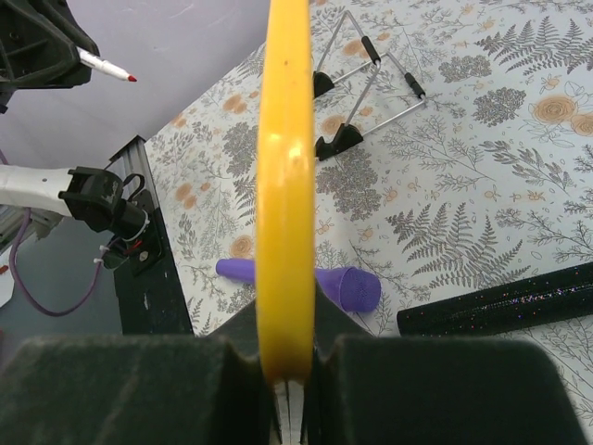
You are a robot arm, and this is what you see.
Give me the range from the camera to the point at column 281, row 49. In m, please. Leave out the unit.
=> 0.072
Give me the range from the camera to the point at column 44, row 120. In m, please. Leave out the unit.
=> 0.773
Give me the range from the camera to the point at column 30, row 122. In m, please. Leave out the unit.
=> 0.765
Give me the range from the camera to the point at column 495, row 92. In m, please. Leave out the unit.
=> 0.458
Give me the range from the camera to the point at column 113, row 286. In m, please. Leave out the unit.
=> 0.642
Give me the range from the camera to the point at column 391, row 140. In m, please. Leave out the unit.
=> 0.500
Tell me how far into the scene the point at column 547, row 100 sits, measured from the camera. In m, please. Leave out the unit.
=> 0.418
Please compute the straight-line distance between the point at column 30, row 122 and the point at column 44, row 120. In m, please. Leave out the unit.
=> 0.026
